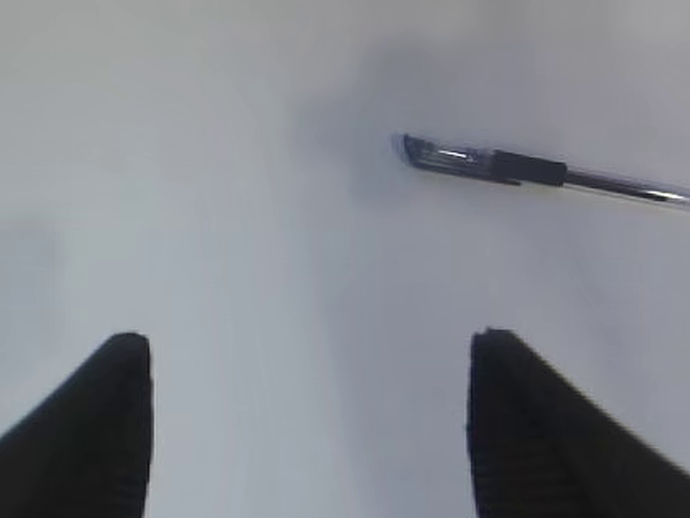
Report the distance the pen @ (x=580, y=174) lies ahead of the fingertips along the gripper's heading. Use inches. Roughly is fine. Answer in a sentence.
Along where the gripper points, the separation between its tips and the pen @ (x=580, y=174) is 8 in.
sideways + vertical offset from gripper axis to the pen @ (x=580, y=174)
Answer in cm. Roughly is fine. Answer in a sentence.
To line the gripper up with the pen @ (x=580, y=174) in its own frame, it should move 11 cm right and 5 cm down.
